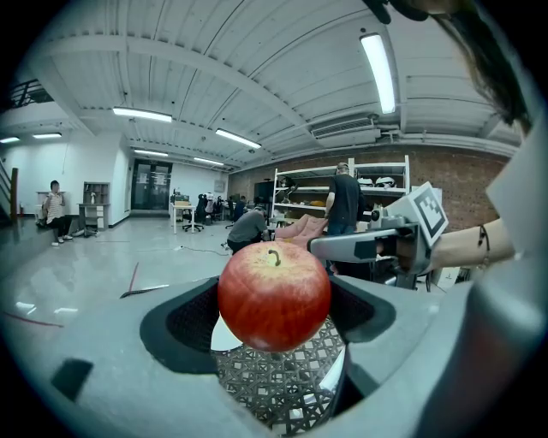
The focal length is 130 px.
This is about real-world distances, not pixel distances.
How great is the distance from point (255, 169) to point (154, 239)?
173.85 inches

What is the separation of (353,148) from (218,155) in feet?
16.636

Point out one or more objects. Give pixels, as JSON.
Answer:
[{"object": "apple", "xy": [274, 295]}, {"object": "white plate", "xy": [225, 335]}]

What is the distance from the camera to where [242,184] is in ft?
19.563

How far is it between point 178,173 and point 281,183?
496.5 cm

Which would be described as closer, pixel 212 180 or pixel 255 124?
pixel 255 124

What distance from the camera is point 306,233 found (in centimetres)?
223.3

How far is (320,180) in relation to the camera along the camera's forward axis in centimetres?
328.9

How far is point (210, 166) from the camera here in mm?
5583

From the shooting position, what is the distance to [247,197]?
5.594 m

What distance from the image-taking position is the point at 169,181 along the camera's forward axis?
5.072 metres

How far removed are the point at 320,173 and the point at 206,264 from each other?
3065 mm

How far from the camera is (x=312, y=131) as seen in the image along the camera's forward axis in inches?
100.29

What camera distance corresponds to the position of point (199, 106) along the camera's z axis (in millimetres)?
2028

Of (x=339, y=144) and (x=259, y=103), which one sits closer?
(x=259, y=103)

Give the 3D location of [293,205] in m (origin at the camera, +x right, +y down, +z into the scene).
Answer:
(0.482, -0.236, 3.173)

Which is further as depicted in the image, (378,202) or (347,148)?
(347,148)

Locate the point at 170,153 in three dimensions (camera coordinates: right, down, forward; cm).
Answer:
(-419.4, -252.0, 415.3)
